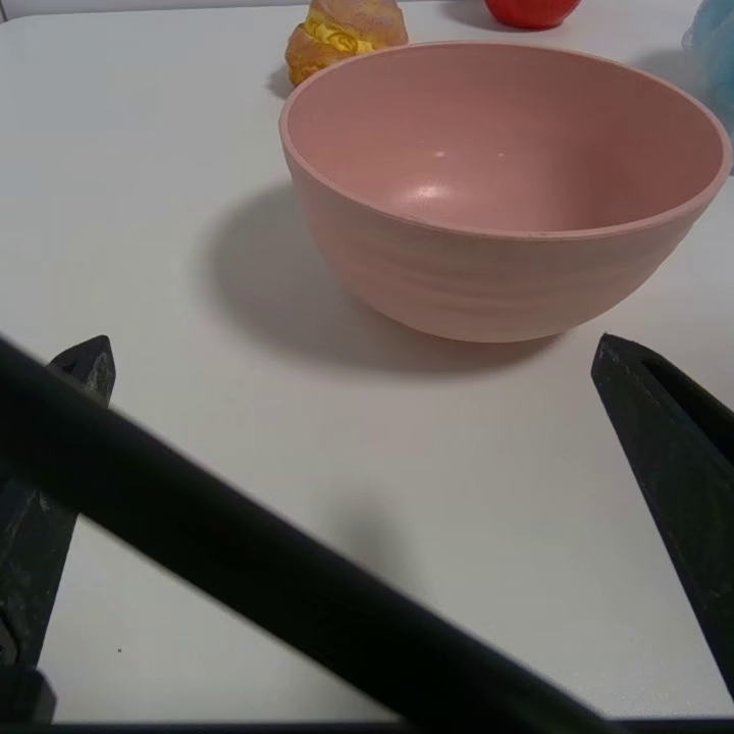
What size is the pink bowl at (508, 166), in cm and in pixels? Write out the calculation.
Physical size ~ 12.7 cm
Edge pixels: (297, 191), (717, 191)
Apparent size = 717 - 297 = 420 px
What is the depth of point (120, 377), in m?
0.250
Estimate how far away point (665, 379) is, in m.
0.106
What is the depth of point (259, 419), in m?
0.233
